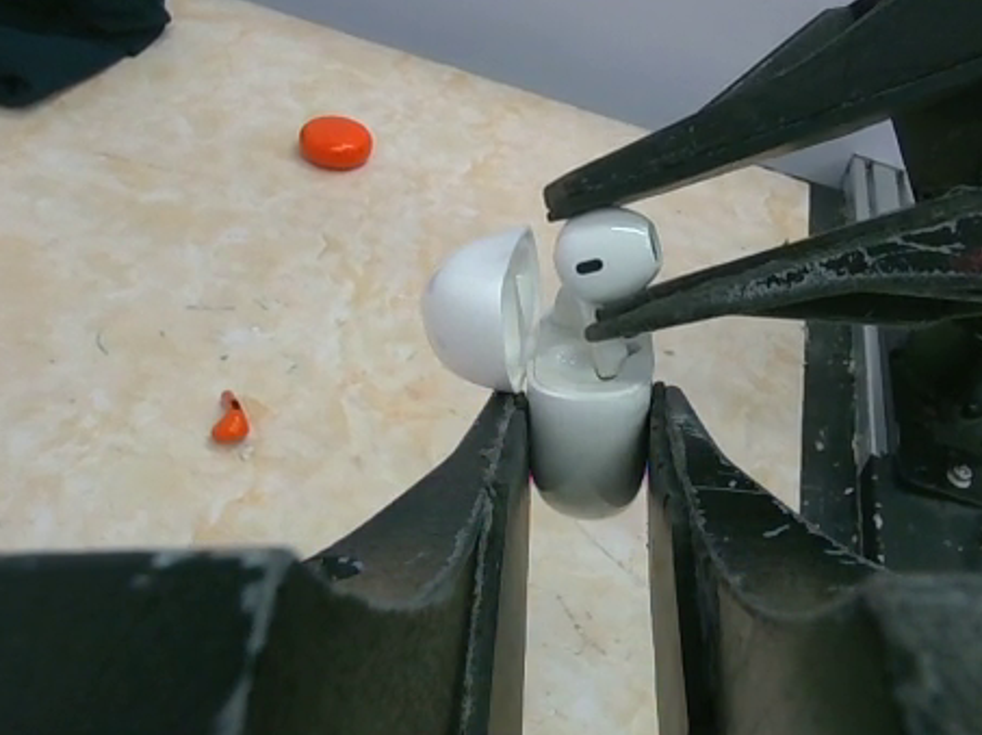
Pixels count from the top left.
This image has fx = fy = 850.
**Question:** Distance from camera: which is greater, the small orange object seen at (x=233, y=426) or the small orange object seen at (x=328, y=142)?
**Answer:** small orange object seen at (x=328, y=142)

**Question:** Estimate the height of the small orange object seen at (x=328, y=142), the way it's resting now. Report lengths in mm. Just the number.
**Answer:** 21

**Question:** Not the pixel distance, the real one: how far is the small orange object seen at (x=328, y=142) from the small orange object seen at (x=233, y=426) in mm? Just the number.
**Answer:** 249

